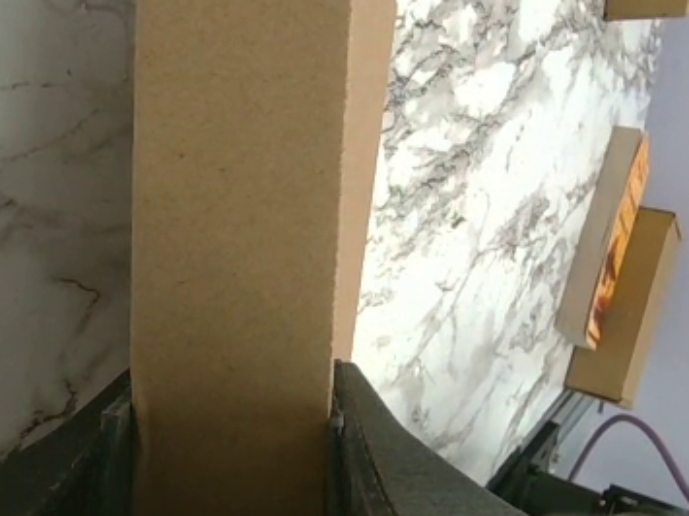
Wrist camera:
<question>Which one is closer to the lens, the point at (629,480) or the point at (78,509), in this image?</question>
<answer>point at (78,509)</answer>
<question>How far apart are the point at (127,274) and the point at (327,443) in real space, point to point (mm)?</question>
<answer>99</answer>
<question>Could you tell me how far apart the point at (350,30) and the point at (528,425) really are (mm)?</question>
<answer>591</answer>
